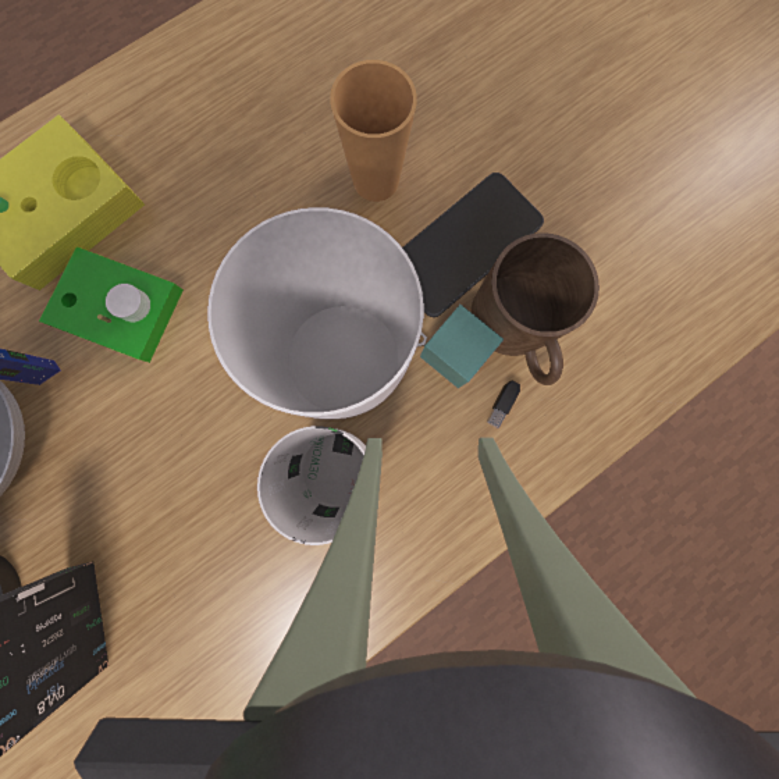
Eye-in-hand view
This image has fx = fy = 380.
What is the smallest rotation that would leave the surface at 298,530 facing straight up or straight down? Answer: Around 89°
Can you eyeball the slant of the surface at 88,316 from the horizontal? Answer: Around 0°
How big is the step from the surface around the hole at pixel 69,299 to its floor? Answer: Around 0.4 inches
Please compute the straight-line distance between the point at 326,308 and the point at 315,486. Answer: Around 6.7 inches
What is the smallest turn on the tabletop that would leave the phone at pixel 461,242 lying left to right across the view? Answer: Around 41°
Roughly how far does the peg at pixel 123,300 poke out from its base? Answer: Around 0.6 inches
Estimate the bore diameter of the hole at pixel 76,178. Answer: Around 1.7 inches
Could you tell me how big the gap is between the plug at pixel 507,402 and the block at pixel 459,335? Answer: Around 1.2 inches
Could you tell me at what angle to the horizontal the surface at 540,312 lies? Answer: Around 0°
